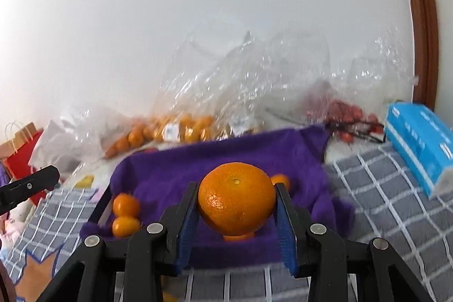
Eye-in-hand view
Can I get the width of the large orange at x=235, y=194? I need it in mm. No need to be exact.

Probably around 38 millimeters.

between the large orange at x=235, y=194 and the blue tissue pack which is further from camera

It would be the blue tissue pack.

